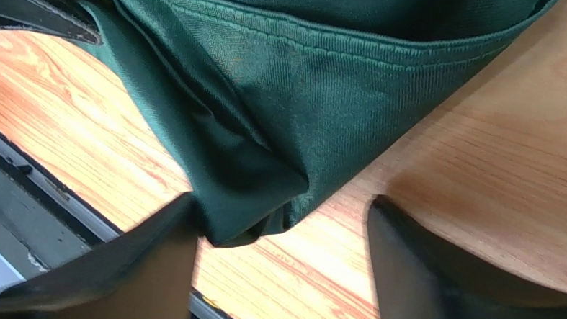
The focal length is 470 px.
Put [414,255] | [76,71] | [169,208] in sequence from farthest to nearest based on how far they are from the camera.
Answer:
1. [76,71]
2. [169,208]
3. [414,255]

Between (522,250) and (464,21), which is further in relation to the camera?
(522,250)

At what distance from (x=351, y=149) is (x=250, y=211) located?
0.03 meters

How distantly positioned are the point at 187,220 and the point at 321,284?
79mm

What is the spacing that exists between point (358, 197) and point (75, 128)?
17.6 cm

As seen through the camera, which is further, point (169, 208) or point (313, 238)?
point (313, 238)

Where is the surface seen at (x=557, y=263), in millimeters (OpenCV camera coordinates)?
(74, 28, 125)

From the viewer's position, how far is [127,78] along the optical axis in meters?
0.16

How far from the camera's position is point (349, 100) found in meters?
0.12

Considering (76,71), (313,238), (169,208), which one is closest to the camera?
(169,208)

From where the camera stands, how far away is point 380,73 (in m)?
0.11

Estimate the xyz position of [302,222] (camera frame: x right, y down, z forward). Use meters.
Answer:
(0.008, 0.024, 0.178)

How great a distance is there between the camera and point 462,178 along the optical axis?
131 mm

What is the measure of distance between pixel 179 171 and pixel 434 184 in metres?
0.12

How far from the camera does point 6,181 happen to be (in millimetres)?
357

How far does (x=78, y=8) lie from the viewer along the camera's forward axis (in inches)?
6.50

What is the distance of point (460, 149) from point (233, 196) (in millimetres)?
65

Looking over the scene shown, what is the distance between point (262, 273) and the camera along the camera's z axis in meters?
0.21

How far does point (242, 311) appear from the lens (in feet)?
0.76

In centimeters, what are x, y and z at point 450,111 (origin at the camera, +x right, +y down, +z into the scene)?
(4.5, -1.3, 12.5)

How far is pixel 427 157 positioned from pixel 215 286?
0.14 meters

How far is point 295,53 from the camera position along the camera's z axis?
120 mm

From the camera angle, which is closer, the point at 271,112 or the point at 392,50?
the point at 392,50
